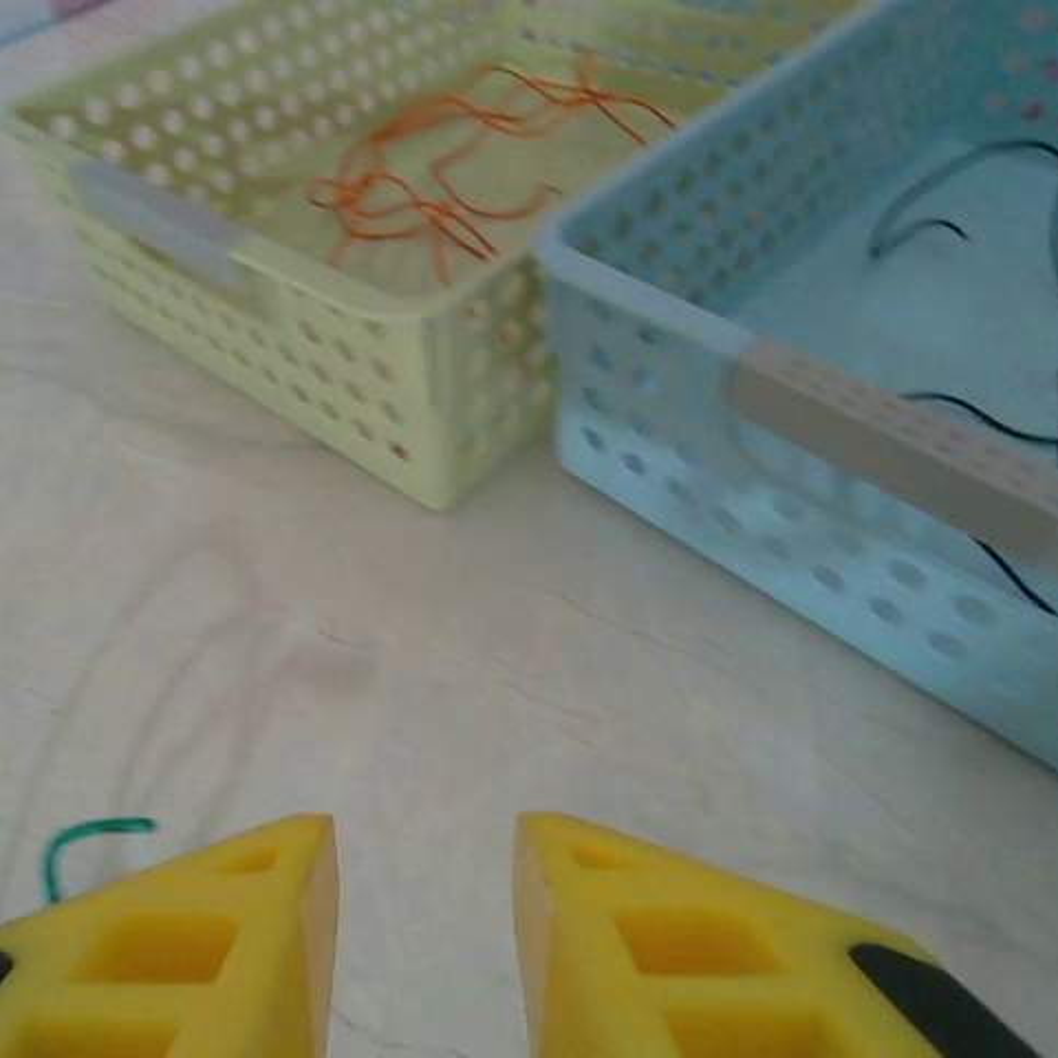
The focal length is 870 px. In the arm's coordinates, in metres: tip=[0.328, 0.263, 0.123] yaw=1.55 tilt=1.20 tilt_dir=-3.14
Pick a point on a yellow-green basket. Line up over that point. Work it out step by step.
Yellow-green basket: at (159, 221)
Where the gripper would land: below the picture
Error right in the picture ≈ -0.073 m
Error up in the picture ≈ 0.190 m
Picture right, in the arm's axes = (cos(yaw), sin(yaw)) = (cos(1.55), sin(1.55)) = (0.021, 1.000)
Picture up, in the arm's axes = (-sin(yaw), cos(yaw)) = (-1.000, 0.021)
Move = error right * picture right + error up * picture up = -0.073 * (0.021, 1.000) + 0.190 * (-1.000, 0.021) = (-0.192, -0.069) m
Target = tip + move = (0.328, 0.263) + (-0.192, -0.069) = (0.136, 0.194) m
Length of the move = sqrt((-0.192)^2 + (-0.069)^2) = 0.204 m
Lined up to begin with (within 0.02 m)? 0.204 >= 0.02, so no
